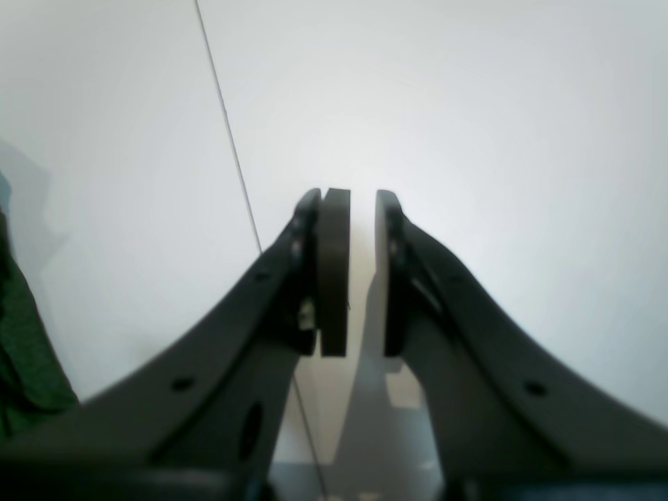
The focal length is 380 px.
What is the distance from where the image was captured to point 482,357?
0.199 feet

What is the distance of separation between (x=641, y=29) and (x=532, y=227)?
11.3cm

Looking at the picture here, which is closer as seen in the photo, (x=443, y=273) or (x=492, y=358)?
(x=492, y=358)

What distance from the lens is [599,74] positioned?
178 mm

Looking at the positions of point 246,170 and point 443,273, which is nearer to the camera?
point 443,273

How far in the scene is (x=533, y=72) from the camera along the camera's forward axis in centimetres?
18.3

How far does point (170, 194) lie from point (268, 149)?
0.187 ft

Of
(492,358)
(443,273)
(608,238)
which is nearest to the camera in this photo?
(492,358)

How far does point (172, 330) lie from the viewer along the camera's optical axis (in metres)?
0.20

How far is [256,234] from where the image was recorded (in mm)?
198

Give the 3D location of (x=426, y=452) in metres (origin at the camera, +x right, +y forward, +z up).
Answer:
(0.043, 0.176, -0.095)

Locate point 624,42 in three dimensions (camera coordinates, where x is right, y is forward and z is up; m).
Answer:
(0.143, 0.178, 0.103)

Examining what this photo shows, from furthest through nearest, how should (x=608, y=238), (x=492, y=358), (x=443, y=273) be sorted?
1. (x=608, y=238)
2. (x=443, y=273)
3. (x=492, y=358)

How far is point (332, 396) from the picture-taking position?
18.5cm

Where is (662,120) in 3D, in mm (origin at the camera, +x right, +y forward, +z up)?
(157, 172, 62)

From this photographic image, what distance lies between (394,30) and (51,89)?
193 millimetres

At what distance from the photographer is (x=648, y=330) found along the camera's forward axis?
6.51 inches

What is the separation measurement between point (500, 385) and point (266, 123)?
18.0 cm

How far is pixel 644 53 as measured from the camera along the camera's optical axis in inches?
6.91

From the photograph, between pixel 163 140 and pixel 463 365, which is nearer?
pixel 463 365

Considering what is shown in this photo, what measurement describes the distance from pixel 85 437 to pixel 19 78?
0.26 meters

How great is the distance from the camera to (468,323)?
0.07 meters

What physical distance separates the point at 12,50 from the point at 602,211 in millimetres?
334
